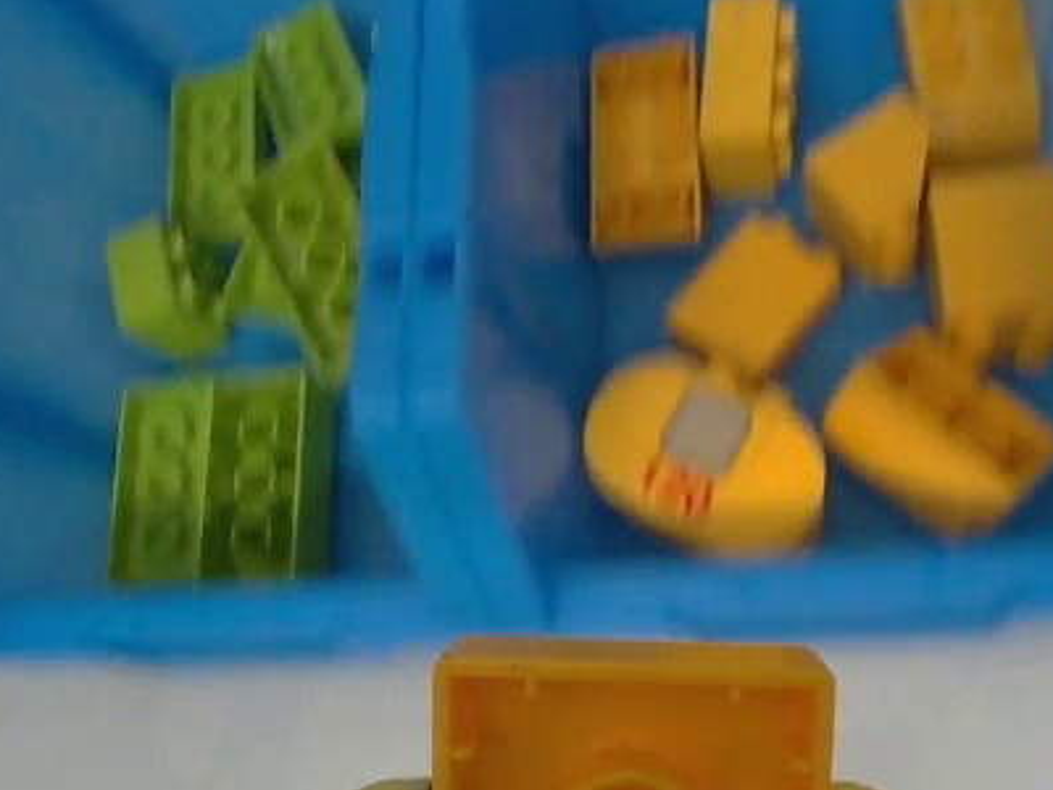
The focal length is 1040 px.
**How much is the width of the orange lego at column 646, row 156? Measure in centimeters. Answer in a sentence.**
The orange lego at column 646, row 156 has a width of 3.0 cm.

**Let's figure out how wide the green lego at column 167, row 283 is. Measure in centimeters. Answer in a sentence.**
To fit around the green lego at column 167, row 283, the fingers should spread 3.1 cm.

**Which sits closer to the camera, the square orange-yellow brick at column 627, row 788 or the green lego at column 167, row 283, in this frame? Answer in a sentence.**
Of the square orange-yellow brick at column 627, row 788 and the green lego at column 167, row 283, nearest the camera position is the square orange-yellow brick.

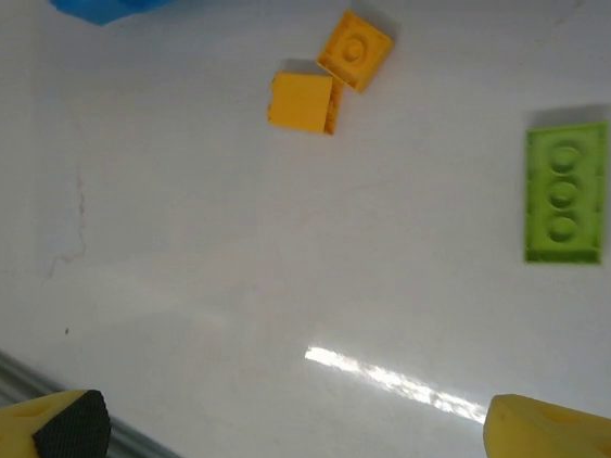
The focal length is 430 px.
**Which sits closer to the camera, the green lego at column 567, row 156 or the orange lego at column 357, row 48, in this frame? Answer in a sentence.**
Of the green lego at column 567, row 156 and the orange lego at column 357, row 48, nearest the camera position is the green lego.

